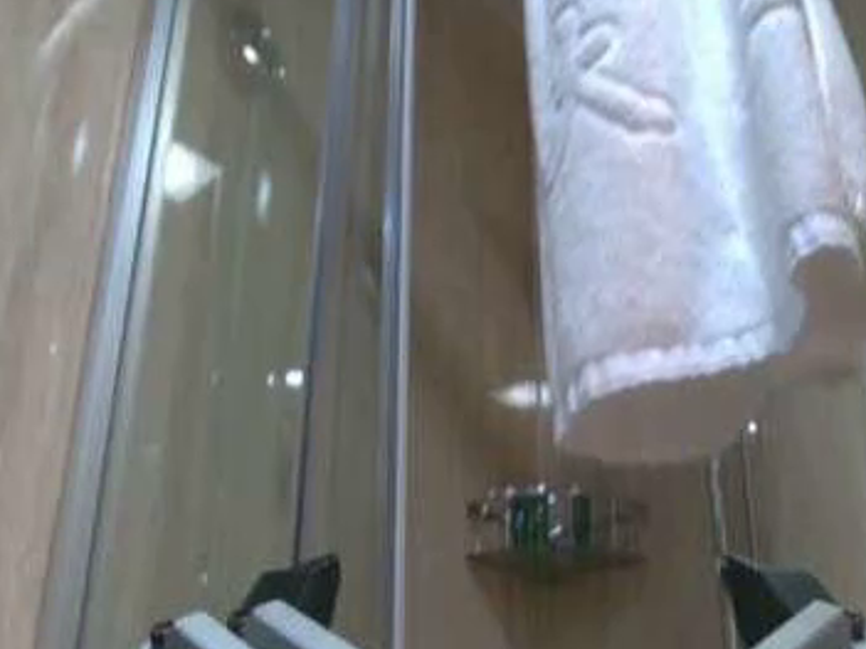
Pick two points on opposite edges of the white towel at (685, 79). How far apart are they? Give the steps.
Real size ≈ 20.1 cm
Endpoints: (532, 89), (855, 70)
Size in the image = √((855 - 532)² + (89 - 70)²) = 324 px
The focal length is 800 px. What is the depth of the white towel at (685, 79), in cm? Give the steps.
Depth = focal length · real size / size in the image = 800 · 20.1 / 324 = 49.6 cm
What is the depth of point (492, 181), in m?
1.586
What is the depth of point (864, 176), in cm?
44.6
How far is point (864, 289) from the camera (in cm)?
44.1
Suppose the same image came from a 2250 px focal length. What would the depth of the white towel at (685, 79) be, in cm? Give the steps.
Depth = focal length · real size / size in the image = 2250 · 20.1 / 324 = 139.6 cm
